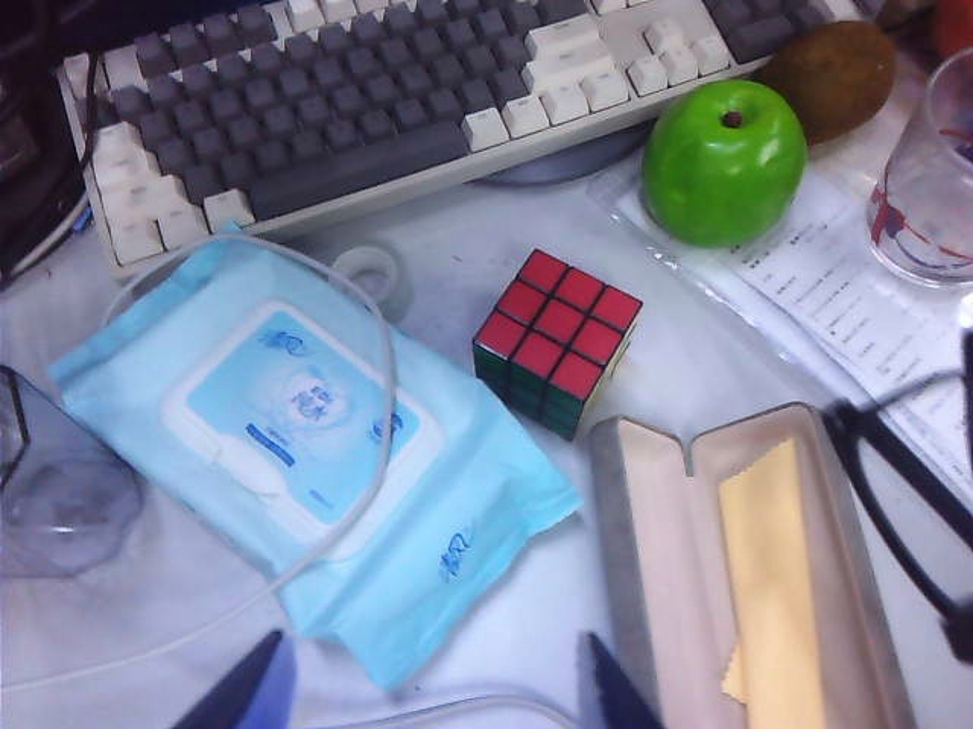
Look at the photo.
Q1. side-to-side offset of the keyboard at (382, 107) from fingertips
A1. 58 millimeters to the left

Q2. Sideways distance, fingertips to the kiwi?
A2. 174 millimeters to the right

Q3. I'd like the distance from the camera to the keyboard.
A3. 376 millimeters

Q4. Looking through the gripper camera, what's the vertical distance between the gripper's aim line and the keyboard?
A4. 21 millimeters up

Q5. From the tips of the fingers, how far forward along the approach axis is the kiwi?
A5. 318 millimeters

